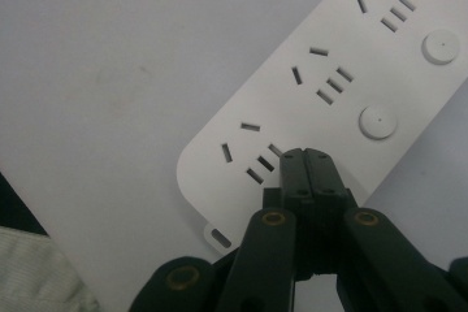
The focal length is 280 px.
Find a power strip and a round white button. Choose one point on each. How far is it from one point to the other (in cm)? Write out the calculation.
Power strip: at (336, 98), depth ≈ 11.4 cm
Round white button: at (377, 124), depth ≈ 11.1 cm
Difference in the image plane ≈ 1.9 cm
Depth difference = 11.4 - 11.1 = 0.3 cm
Distance = √(difference in the image plane² + depth difference²) = √(1.9² + 0.3²) = 1.9 cm
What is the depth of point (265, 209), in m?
0.075
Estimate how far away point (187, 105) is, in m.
0.145
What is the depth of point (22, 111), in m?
0.143
